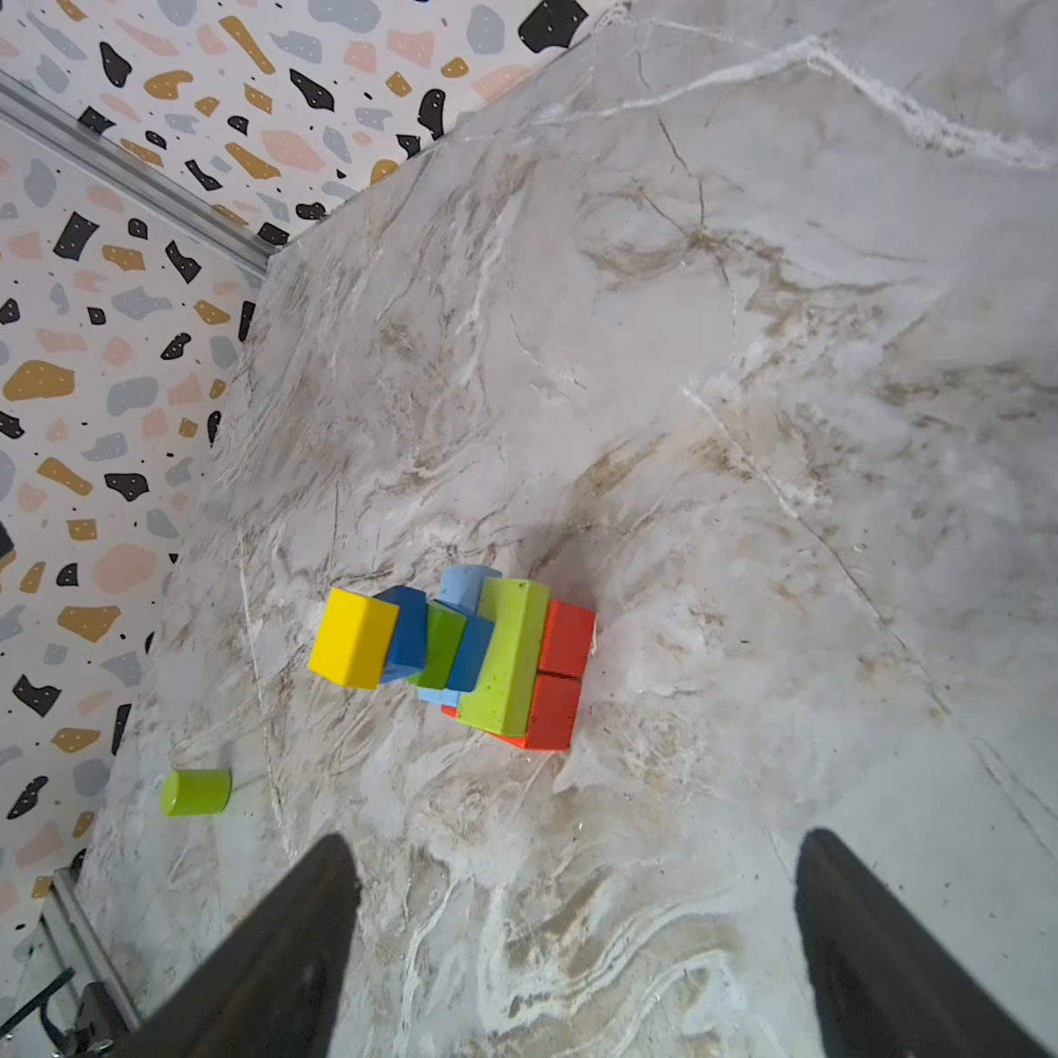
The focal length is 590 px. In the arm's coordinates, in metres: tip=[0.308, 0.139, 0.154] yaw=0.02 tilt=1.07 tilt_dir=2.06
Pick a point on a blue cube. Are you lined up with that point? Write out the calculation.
Blue cube: at (404, 663)
Going straight down, the gripper lands at: (840, 837)
Error right in the image: about -0.124 m
Error up in the image: about 0.055 m
Image right, in the arm's axes = (cos(yaw), sin(yaw)) = (cos(0.02), sin(0.02)) = (1.000, 0.020)
Image up, in the arm's axes = (-sin(yaw), cos(yaw)) = (-0.020, 1.000)
Move = error right * image right + error up * image up = -0.124 * (1.000, 0.020) + 0.055 * (-0.020, 1.000) = (-0.125, 0.053) m
New position = tip + move = (0.308, 0.139) + (-0.125, 0.053) = (0.183, 0.192) m
Length of the move = sqrt((-0.125)^2 + 0.053^2) = 0.136 m
Lined up (within 0.02 m)? 0.136 >= 0.02, so no
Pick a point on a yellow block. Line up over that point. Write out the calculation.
Yellow block: at (356, 629)
Going straight down, the gripper lands at: (840, 837)
Error right in the image: about -0.127 m
Error up in the image: about 0.065 m
Image right, in the arm's axes = (cos(yaw), sin(yaw)) = (cos(0.02), sin(0.02)) = (1.000, 0.020)
Image up, in the arm's axes = (-sin(yaw), cos(yaw)) = (-0.020, 1.000)
Move = error right * image right + error up * image up = -0.127 * (1.000, 0.020) + 0.065 * (-0.020, 1.000) = (-0.128, 0.062) m
New position = tip + move = (0.308, 0.139) + (-0.128, 0.062) = (0.180, 0.201) m
Length of the move = sqrt((-0.128)^2 + 0.062^2) = 0.142 m
Lined up already (within 0.02 m)? 0.142 >= 0.02, so no
